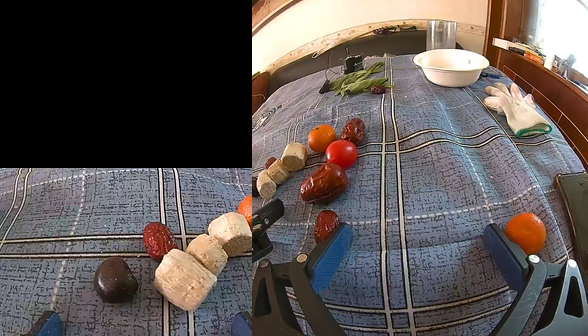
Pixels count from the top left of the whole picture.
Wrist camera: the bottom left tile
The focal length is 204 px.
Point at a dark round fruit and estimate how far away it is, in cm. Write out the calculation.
Location: (116, 280)
Endpoints: (102, 262), (126, 302)
Size in the image = sqrt((126 - 102)**2 + (302 - 262)**2) = 47 px
Physical size ~ 2.7 cm
Depth = focal length * physical size / size in the image = 204 * 2.7 / 47 = 11.7 cm
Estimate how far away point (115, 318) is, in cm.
11.3
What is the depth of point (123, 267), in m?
0.116
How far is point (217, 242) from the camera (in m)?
0.116
